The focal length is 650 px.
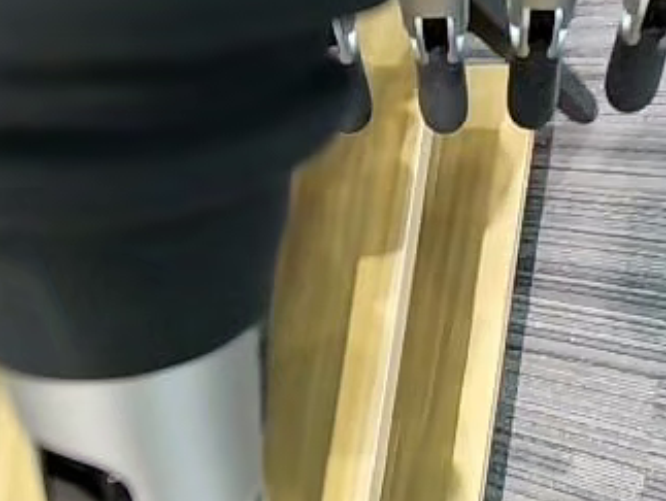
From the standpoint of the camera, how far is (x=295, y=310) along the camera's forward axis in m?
0.431

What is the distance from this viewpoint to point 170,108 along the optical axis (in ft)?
0.159

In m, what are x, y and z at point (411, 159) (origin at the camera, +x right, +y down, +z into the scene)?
(0.048, -0.055, 0.395)

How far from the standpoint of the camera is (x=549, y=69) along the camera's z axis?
16.7 centimetres

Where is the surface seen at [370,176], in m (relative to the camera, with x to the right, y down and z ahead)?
(0.023, -0.046, 0.407)

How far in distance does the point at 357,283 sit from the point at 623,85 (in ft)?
0.858

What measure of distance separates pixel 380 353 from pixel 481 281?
197 mm

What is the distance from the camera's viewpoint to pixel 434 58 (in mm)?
153

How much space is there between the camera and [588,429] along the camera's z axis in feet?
1.946

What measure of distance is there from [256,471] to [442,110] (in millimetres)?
124

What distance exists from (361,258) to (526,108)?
9.26 inches

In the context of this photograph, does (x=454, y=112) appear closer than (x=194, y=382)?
No

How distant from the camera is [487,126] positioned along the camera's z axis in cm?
56.4

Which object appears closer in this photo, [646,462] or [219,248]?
[219,248]

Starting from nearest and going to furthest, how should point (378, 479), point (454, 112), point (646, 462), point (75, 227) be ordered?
point (75, 227), point (454, 112), point (378, 479), point (646, 462)

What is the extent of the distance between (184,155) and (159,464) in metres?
0.024

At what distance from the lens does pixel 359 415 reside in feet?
1.317

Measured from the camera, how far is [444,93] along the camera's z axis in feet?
0.535

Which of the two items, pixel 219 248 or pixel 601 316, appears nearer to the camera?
pixel 219 248

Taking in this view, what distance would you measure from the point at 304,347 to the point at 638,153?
377 mm

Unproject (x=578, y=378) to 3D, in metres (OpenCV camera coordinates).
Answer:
(0.234, 0.123, 0.603)

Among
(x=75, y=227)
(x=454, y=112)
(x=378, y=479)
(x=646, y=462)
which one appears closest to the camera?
(x=75, y=227)

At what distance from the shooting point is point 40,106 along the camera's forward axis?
0.153 ft
